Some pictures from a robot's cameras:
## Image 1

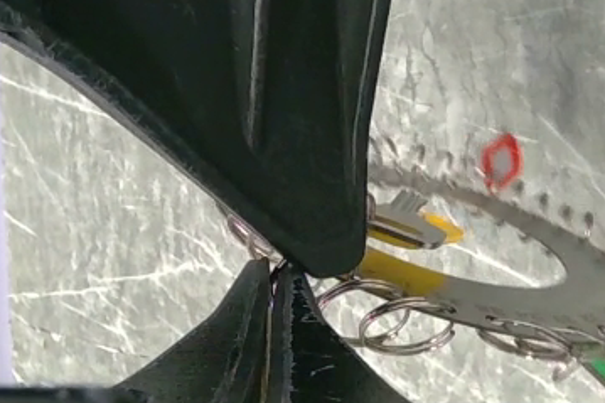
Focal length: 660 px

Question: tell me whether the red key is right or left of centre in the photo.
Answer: Right.

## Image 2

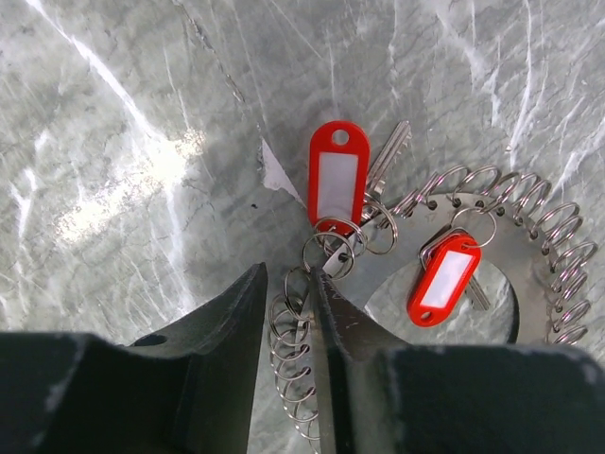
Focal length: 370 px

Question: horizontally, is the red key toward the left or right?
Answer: Right.

